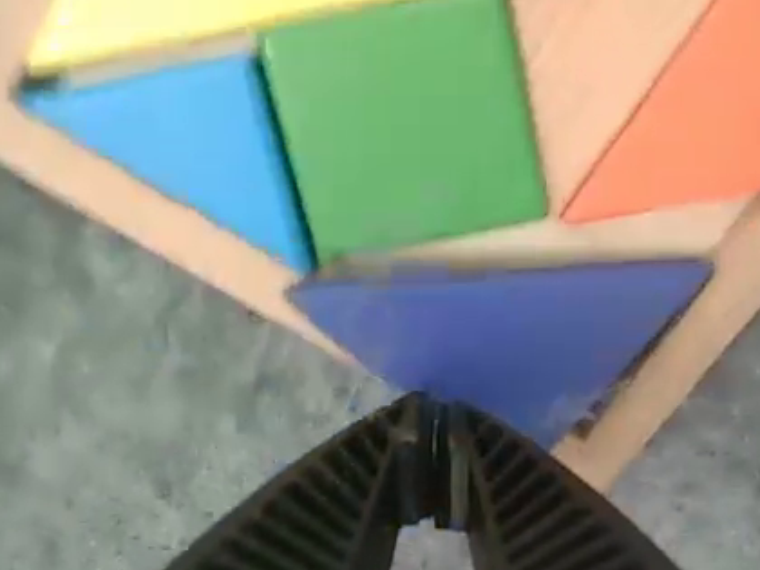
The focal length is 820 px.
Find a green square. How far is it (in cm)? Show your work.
Location: (402, 104)
Endpoints: (286, 146), (527, 97)
Apparent size = sqrt((527 - 286)^2 + (146 - 97)^2) = 246 px
True size: about 3.7 cm
Distance from the camera = focal length * true size / apparent size = 820 * 3.7 / 246 = 12.3 cm
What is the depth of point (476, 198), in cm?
12.9
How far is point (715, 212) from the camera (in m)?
0.13
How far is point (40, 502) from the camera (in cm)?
15.5
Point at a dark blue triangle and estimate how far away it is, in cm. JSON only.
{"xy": [527, 344], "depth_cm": 13.5}
